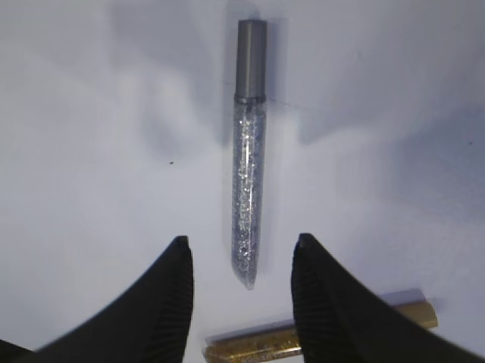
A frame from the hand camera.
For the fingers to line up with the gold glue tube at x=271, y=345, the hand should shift two centimetres to the right.
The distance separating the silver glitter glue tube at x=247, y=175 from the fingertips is five centimetres.
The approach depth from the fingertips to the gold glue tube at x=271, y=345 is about five centimetres.
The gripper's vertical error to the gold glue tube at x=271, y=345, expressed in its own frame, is eleven centimetres down.
